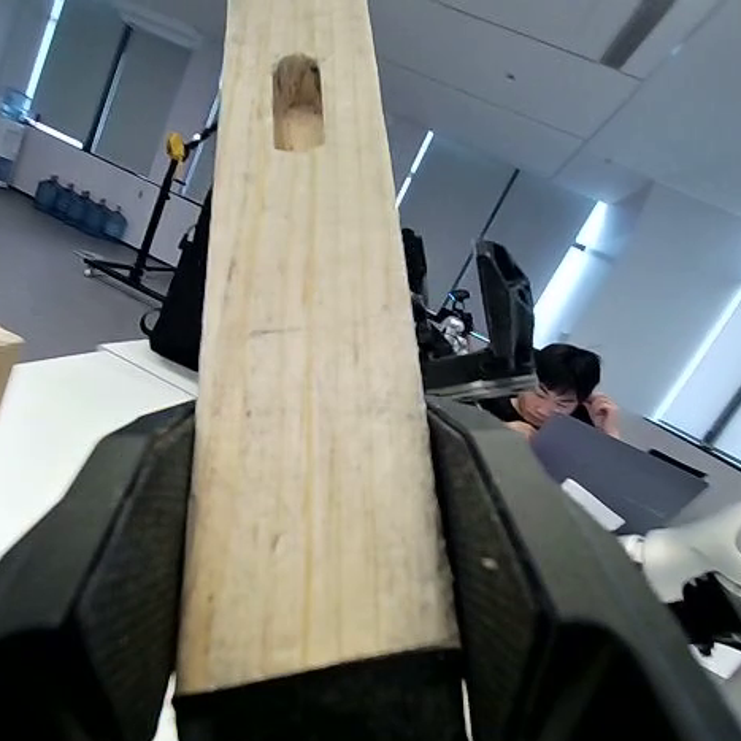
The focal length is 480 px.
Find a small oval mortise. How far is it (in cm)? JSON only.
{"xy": [299, 103], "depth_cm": 11.4}
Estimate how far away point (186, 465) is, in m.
0.078
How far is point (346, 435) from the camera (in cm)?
8.0
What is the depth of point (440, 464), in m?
0.079
